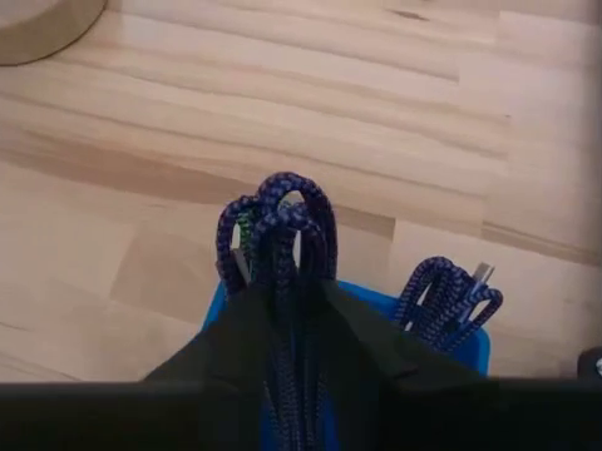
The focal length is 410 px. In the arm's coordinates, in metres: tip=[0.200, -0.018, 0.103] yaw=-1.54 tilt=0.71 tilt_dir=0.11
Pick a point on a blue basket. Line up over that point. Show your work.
Blue basket: pixel (457, 345)
Spot straight below the gripper: (294, 297)
Error right in the image ~ 0.062 m
Error up in the image ~ -0.010 m
Image right, in the arm's axes = (cos(yaw), sin(yaw)) = (cos(-1.54), sin(-1.54)) = (0.031, -1.000)
Image up, in the arm's axes = (-sin(yaw), cos(yaw)) = (1.000, 0.031)
Move = error right * image right + error up * image up = 0.062 * (0.031, -1.000) + (-0.010) * (1.000, 0.031) = (-0.008, -0.062) m
Goal = tip + move = (0.200, -0.018) + (-0.008, -0.062) = (0.192, -0.080) m
Length of the move = sqrt((-0.008)**2 + (-0.062)**2) = 0.063 m
Already lined up (within 0.02 m)? 0.063 >= 0.02, so no
